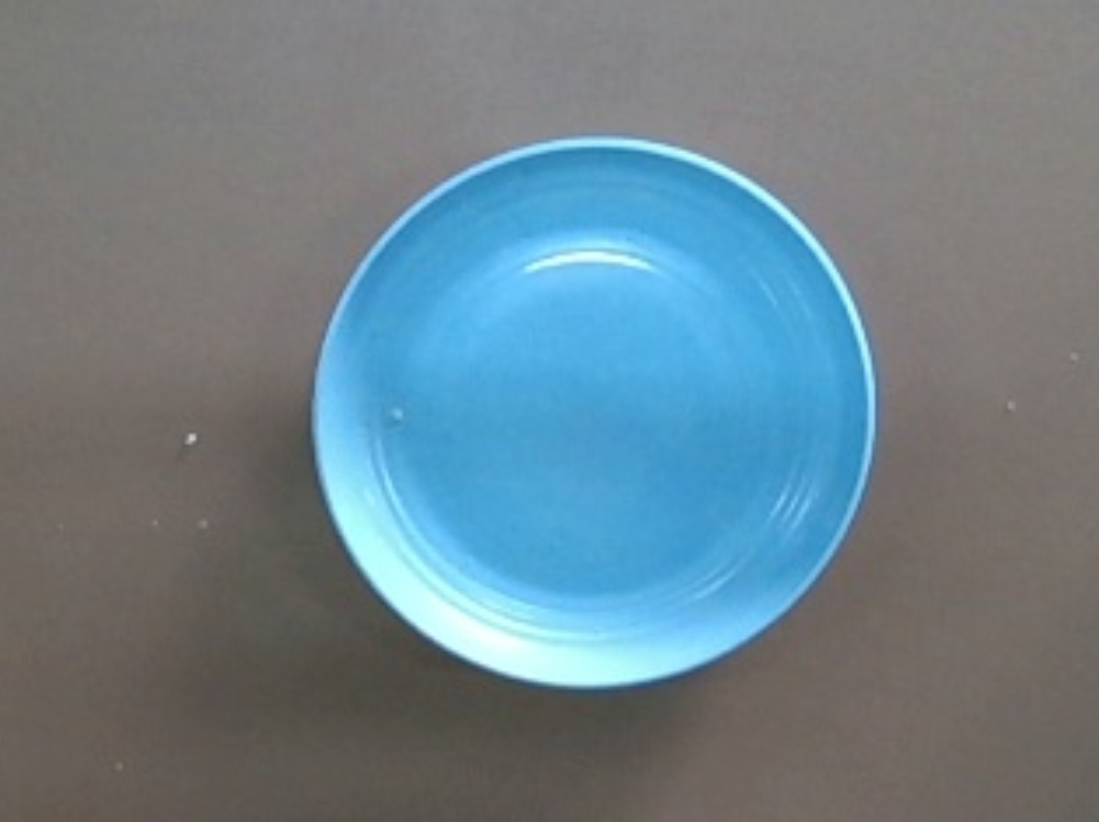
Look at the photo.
width (the blue plate seen at column 600, row 386): 19.6 centimeters
the blue plate seen at column 600, row 386 range from camera: 49.7 centimeters
